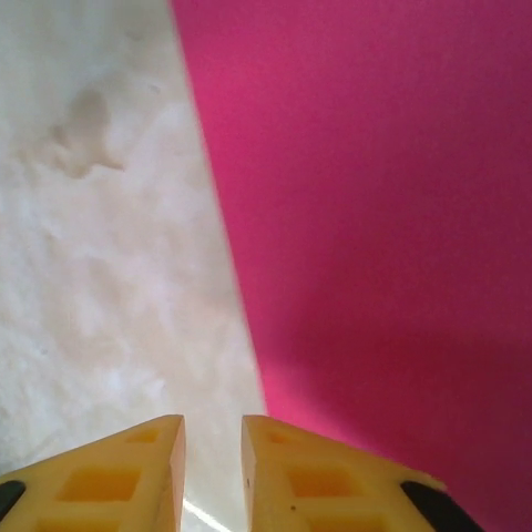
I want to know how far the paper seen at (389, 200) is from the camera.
7.9 centimeters
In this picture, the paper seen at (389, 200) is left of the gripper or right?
right
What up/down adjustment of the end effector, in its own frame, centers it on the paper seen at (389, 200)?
5.0 centimeters up
